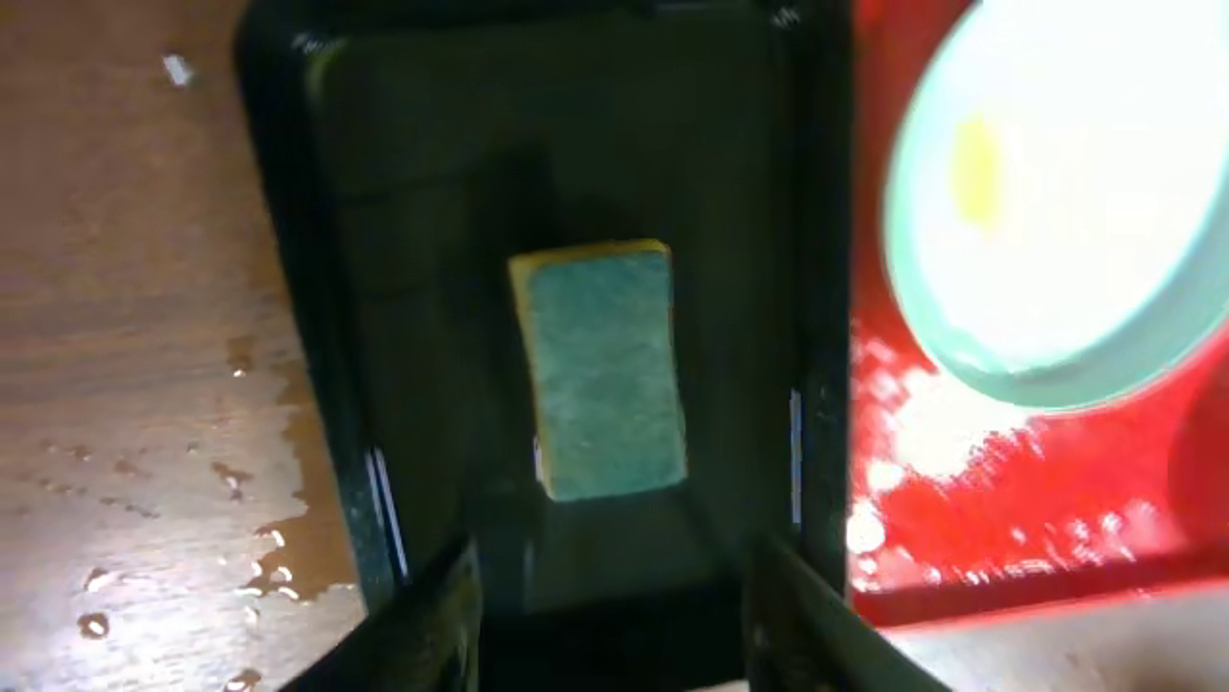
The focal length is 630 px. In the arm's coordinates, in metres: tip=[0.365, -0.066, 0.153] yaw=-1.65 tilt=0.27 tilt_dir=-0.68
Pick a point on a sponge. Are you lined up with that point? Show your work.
Sponge: at (600, 366)
Spot straight below the gripper: (558, 356)
Gap right in the image ≈ 0.015 m
Gap up in the image ≈ -0.004 m
Image right, in the arm's axes = (cos(yaw), sin(yaw)) = (cos(-1.65), sin(-1.65)) = (-0.079, -0.997)
Image up, in the arm's axes = (-sin(yaw), cos(yaw)) = (0.997, -0.079)
Move = gap right · image right + gap up · image up = 0.015 · (-0.079, -0.997) + (-0.004) · (0.997, -0.079) = (-0.005, -0.015) m
Target = tip + move = (0.365, -0.066) + (-0.005, -0.015) = (0.360, -0.081) m
Length of the move = √((-0.005)² + (-0.015)²) = 0.016 m
Lined up (within 0.02 m)? 0.016 < 0.02, so yes
